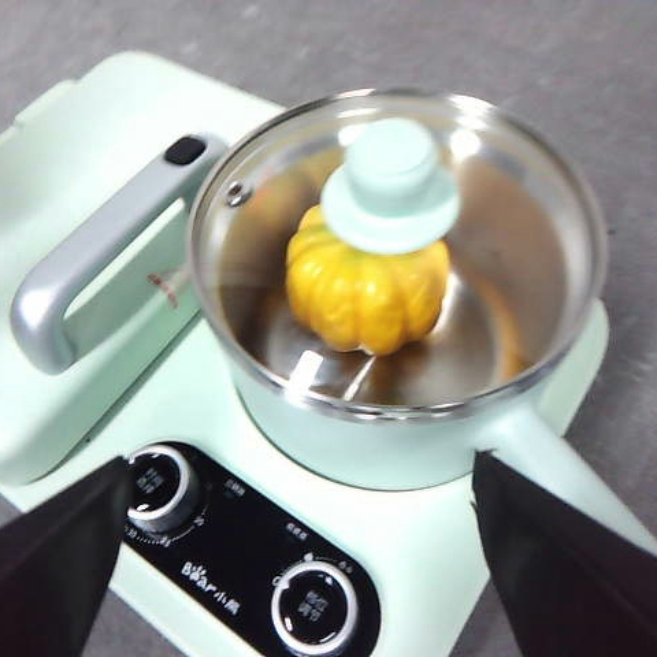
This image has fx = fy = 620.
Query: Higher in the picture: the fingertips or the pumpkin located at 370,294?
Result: The pumpkin located at 370,294.
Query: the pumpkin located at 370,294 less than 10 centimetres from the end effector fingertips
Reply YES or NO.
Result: NO.
